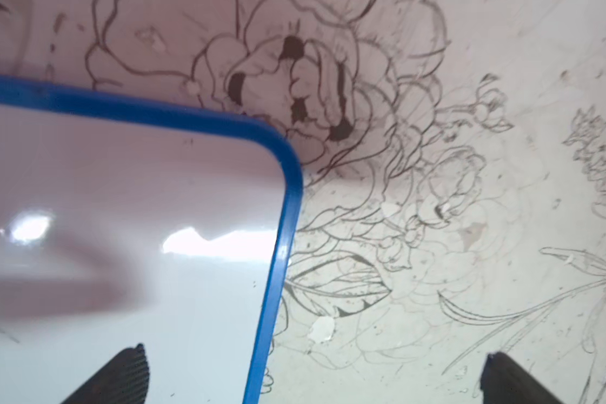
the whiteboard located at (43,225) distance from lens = 10 cm
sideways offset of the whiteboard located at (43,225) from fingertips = 7 cm to the left
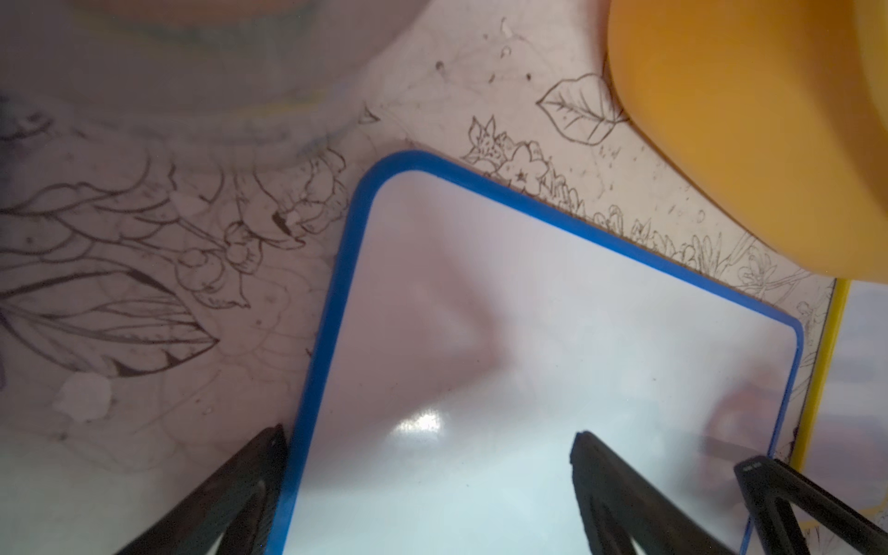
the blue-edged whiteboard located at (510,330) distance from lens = 12 cm
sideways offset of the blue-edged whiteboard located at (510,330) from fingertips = 3 cm to the right
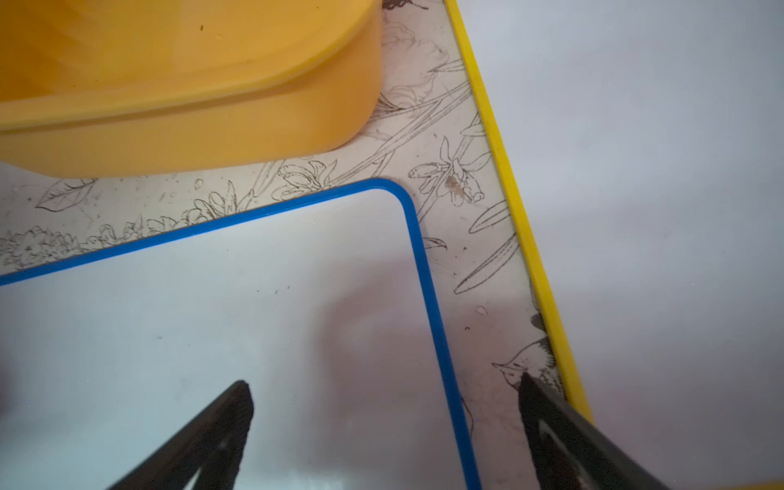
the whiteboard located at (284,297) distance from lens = 14 cm
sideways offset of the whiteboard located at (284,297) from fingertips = 5 cm to the left
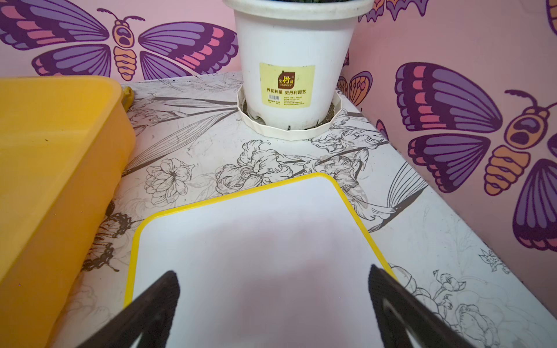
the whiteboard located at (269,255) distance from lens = 18 cm
